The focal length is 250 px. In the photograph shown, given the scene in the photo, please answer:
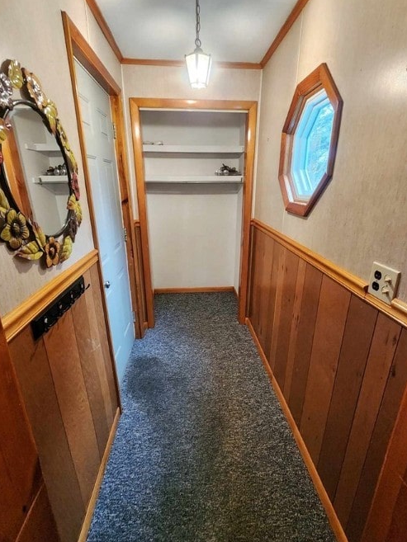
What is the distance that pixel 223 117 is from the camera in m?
2.79

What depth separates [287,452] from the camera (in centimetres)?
146

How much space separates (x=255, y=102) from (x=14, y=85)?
1993 millimetres

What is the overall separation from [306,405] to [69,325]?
4.22 ft

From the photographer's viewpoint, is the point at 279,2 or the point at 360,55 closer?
the point at 360,55

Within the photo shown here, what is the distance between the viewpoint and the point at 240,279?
2699 mm

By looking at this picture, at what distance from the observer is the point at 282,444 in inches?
59.4

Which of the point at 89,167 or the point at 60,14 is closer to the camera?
the point at 60,14

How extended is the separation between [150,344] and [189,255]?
1.35 metres

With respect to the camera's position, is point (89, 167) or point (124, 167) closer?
point (89, 167)

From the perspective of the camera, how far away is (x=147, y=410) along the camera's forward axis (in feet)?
5.75

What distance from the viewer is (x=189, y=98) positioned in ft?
7.13

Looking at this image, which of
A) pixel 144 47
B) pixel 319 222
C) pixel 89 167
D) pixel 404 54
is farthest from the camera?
pixel 144 47

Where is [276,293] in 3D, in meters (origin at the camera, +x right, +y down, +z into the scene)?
(0.53, 0.16, 1.86)

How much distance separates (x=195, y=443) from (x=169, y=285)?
2.20 metres

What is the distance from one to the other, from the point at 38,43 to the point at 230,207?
8.14ft

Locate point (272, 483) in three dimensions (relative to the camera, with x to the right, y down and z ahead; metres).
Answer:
(0.36, 1.11, 1.31)

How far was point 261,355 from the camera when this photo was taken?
2236 millimetres

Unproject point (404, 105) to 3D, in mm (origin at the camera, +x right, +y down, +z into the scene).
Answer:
(591, -487, 742)

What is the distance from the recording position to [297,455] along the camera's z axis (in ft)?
4.74

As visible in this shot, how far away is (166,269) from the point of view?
3428 millimetres

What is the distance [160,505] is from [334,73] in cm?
214

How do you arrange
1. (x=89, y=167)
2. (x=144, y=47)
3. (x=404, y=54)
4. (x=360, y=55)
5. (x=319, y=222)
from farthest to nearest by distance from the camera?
1. (x=144, y=47)
2. (x=89, y=167)
3. (x=319, y=222)
4. (x=360, y=55)
5. (x=404, y=54)
